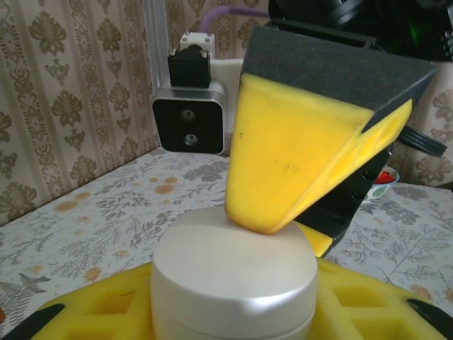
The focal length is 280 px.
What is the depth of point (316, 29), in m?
0.106
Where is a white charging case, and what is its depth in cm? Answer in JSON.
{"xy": [227, 281], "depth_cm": 5.3}
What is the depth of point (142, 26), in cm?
69.6
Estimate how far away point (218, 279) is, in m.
0.053
